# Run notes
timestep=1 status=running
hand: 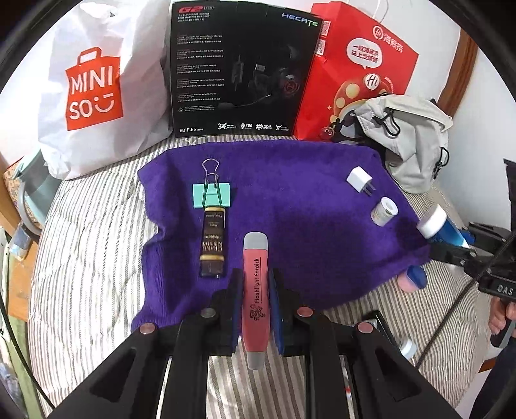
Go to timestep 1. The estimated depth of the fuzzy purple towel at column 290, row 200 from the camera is 241 mm.
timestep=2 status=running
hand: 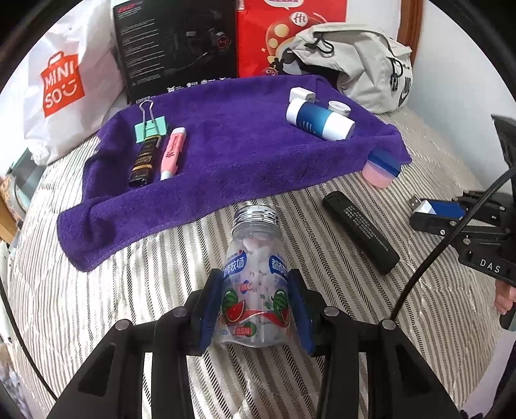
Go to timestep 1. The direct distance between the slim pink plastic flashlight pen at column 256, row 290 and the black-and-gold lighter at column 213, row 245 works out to 85 mm.
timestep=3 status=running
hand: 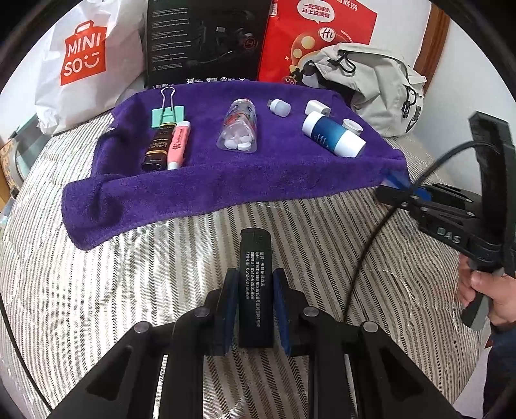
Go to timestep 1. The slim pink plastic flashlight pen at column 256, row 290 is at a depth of 112 mm.
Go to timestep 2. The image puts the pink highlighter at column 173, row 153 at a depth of 173 mm.
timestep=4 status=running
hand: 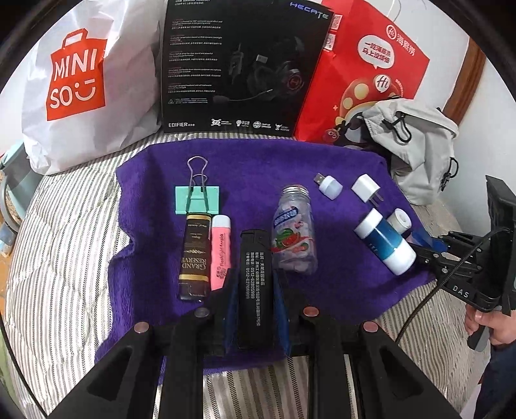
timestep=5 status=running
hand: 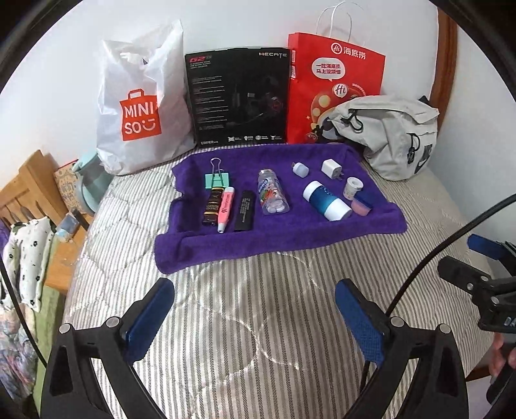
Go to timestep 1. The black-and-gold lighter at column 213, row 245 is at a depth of 184 mm.
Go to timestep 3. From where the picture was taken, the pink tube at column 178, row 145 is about 172 mm away.
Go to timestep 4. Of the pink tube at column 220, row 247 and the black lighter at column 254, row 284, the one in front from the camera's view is the black lighter.
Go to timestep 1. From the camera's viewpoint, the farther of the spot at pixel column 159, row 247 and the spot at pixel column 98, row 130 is the spot at pixel column 98, row 130.
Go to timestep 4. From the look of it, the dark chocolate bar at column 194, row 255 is 150 mm from the camera.
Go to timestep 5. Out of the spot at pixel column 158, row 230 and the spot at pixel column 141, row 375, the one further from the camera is the spot at pixel column 158, row 230.
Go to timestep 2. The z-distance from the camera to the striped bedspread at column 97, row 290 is 115 mm.
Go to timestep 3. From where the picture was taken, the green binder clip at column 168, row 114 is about 201 mm away.
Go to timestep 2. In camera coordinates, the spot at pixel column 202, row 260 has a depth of 133 mm.
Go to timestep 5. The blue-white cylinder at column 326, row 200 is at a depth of 277 mm.
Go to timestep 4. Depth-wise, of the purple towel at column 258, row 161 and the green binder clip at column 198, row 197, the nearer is the green binder clip.
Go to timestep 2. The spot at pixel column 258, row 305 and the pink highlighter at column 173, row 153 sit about 159 mm from each other.
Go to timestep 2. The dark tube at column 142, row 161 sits 171 mm from the camera.
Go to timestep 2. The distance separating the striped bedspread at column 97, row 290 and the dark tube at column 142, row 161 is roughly 131 mm.
